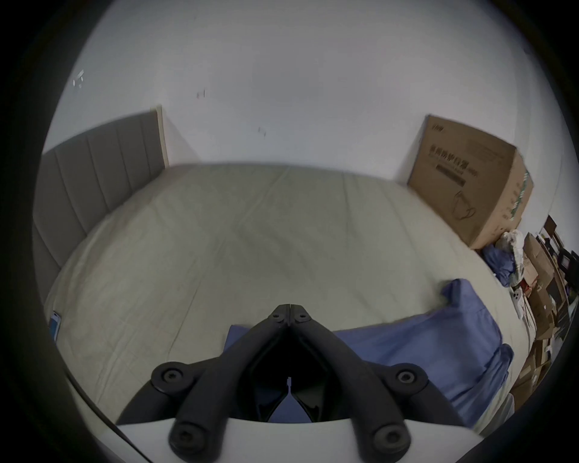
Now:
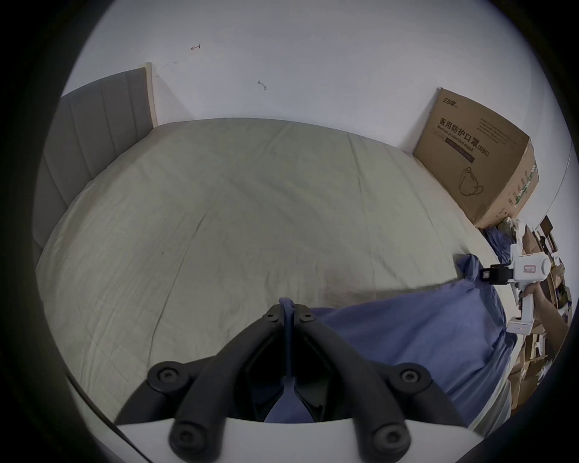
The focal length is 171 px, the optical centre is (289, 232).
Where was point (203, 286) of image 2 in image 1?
[211, 315]
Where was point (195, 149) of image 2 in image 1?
[203, 195]
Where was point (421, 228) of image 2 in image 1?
[405, 261]
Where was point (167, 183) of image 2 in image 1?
[180, 227]
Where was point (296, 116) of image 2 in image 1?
[295, 158]
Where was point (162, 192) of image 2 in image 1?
[176, 235]
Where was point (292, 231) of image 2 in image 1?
[283, 273]
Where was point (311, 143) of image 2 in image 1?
[306, 188]
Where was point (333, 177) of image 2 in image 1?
[323, 221]
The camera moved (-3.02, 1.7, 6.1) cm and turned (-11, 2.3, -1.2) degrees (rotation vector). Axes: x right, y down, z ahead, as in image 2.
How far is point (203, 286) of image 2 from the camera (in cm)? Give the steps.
Same point in image 1: (211, 315)
Lens distortion: too large to triangulate
Estimated depth ≈ 18.6 cm
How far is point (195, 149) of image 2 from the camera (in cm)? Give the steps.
Same point in image 1: (203, 195)
Lens distortion: too large to triangulate
Estimated depth ≈ 41.2 cm
